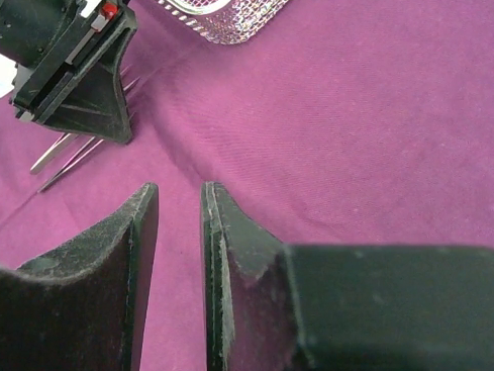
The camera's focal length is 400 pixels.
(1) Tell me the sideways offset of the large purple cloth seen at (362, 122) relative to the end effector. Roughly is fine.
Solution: Looks like 0.12 metres to the right.
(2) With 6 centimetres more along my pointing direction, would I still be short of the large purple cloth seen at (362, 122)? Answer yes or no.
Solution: yes
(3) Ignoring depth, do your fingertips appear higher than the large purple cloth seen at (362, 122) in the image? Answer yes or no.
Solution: No.
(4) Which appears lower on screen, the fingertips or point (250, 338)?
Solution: Point (250, 338) is lower in the frame.
